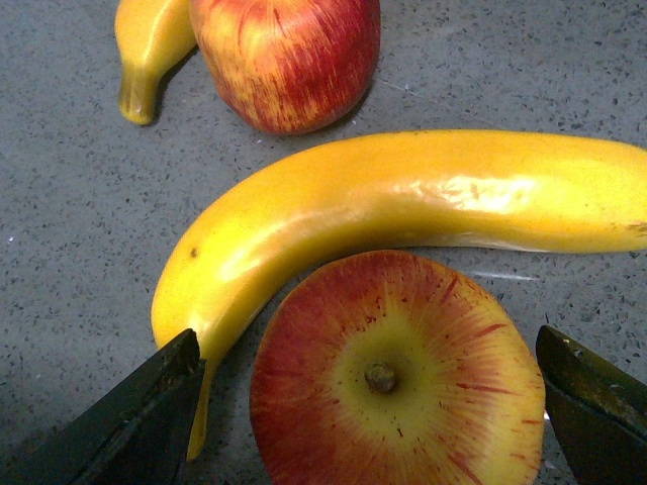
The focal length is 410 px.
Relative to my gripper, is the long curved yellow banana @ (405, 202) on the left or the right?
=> Right.
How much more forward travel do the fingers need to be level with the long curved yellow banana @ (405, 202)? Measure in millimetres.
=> 38 millimeters.
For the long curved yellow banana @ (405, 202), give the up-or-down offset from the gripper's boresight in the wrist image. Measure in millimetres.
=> 19 millimeters up.
